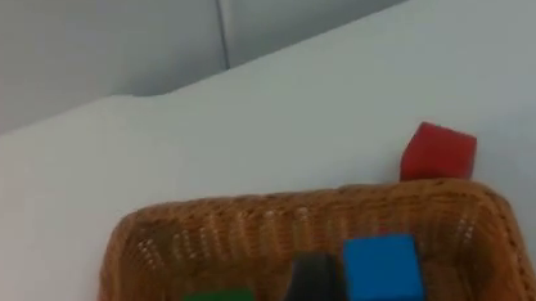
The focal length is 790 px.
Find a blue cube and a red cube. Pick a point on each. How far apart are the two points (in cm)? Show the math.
Blue cube: pixel (383, 281), depth: about 53.0 cm
Red cube: pixel (438, 152), depth: about 63.3 cm
Gap across the image: about 9.7 cm
Depth gap = 63.3 - 53.0 = 10.3 cm
Distance = sqrt(gap across the image^2 + depth gap^2) = sqrt(9.7^2 + 10.3^2) = 14.1 cm
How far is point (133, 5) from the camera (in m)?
0.743
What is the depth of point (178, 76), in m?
0.822
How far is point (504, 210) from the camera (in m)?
0.563
